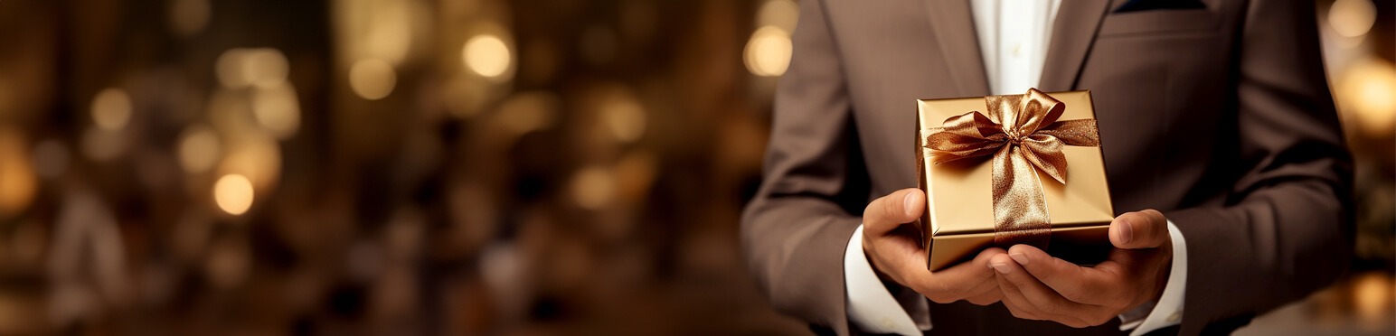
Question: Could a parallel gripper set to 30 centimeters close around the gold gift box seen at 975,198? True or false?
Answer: True.

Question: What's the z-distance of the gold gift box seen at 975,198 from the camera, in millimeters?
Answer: About 904 millimeters.

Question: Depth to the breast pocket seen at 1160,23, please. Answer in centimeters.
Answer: About 102.9 centimeters.

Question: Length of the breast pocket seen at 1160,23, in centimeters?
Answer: About 10.1 centimeters.

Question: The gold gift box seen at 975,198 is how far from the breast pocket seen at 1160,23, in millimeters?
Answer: About 266 millimeters.

